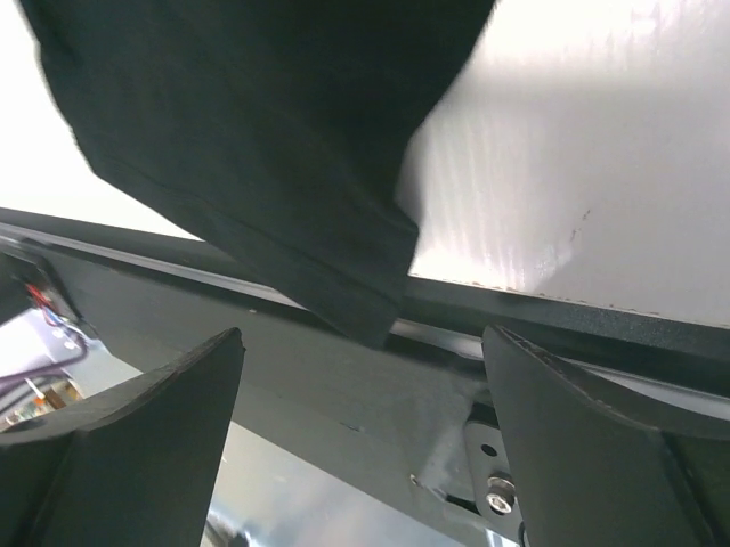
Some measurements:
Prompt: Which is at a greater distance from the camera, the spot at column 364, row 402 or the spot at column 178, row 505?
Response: spot at column 364, row 402

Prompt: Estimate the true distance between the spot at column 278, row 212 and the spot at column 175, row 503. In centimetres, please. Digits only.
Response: 10.0

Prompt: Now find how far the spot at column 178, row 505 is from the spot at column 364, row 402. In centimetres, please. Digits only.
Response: 11.8

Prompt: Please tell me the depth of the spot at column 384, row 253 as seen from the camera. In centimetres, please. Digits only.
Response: 14.6

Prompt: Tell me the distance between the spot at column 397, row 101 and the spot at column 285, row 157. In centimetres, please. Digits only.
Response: 4.8

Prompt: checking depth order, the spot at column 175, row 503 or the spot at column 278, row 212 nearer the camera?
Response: spot at column 175, row 503

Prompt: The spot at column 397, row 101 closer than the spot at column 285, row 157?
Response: Yes

